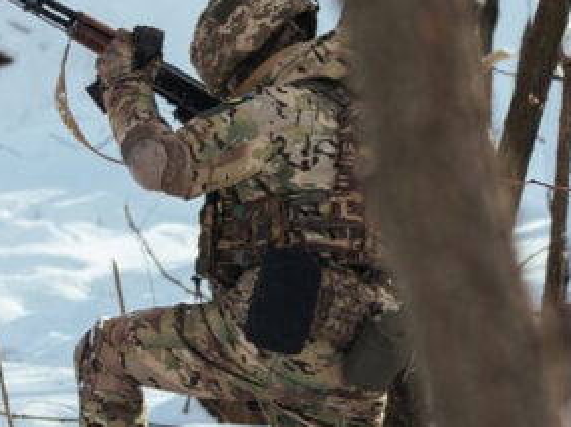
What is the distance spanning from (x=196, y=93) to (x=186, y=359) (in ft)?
2.44

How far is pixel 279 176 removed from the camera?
6.24m

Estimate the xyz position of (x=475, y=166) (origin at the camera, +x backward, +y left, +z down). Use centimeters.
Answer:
(-130, -8, -2)

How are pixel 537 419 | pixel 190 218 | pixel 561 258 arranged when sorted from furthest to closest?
pixel 190 218, pixel 561 258, pixel 537 419

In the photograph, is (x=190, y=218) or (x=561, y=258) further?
(x=190, y=218)

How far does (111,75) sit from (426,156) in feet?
17.9

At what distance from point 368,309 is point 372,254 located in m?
0.14

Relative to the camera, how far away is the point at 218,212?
6568mm

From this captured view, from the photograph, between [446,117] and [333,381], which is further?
[333,381]

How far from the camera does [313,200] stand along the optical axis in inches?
249

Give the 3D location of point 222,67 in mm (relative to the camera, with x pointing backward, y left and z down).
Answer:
(-6743, 143, -335)

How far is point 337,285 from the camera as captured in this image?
626 centimetres

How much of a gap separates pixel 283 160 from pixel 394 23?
4.91 meters

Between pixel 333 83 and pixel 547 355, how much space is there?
16.8 feet

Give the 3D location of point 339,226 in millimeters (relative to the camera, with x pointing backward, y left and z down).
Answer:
(-6288, -116, 28)

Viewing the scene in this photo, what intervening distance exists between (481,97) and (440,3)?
9 cm

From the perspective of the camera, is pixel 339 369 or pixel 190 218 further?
pixel 190 218

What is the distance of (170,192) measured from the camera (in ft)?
19.7

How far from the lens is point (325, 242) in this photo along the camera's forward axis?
20.7 ft

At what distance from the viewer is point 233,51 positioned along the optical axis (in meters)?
6.66

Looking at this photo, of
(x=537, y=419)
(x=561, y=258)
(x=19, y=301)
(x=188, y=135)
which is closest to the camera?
(x=537, y=419)

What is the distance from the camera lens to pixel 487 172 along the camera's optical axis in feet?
4.29

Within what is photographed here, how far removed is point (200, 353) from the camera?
6.54 m
